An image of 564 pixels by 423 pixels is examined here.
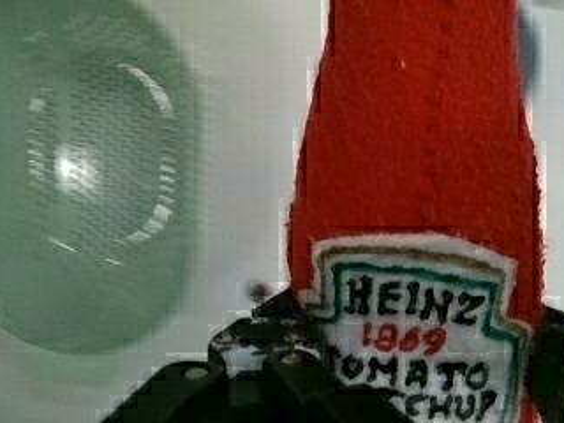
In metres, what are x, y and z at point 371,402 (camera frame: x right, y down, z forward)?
(0.014, 0.030, 0.085)

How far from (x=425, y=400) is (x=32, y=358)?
0.376m

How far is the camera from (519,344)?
0.129 m

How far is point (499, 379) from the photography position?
129mm

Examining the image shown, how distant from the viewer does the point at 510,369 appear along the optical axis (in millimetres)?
129

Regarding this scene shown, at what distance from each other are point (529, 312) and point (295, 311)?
0.057m

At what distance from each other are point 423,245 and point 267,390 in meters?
0.049

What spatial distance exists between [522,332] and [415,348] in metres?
0.027

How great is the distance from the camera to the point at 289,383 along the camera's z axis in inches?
3.90

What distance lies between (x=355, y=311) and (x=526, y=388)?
47 millimetres

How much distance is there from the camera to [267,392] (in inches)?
4.15

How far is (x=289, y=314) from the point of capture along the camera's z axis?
0.435 feet

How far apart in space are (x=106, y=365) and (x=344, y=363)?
13.23 inches

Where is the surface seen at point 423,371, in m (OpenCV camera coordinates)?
(0.033, 0.038, 0.128)

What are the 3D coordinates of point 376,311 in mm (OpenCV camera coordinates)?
(22, 23, 127)

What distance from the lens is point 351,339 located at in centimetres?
12.7

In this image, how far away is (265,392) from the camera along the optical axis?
0.347 ft

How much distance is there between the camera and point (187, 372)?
0.338 feet
